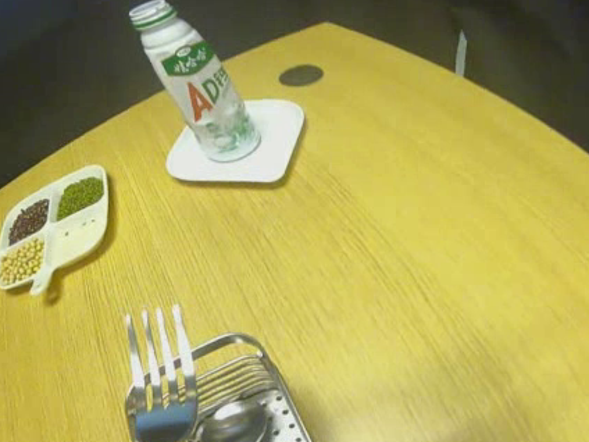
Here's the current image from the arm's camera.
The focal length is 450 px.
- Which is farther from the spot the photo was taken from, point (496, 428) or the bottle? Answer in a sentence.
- The farther one is the bottle.
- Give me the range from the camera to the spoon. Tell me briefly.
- About 9.6 inches from the camera.
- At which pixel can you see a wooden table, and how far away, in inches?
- (484, 374), 10.0 inches
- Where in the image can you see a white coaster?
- (272, 141)
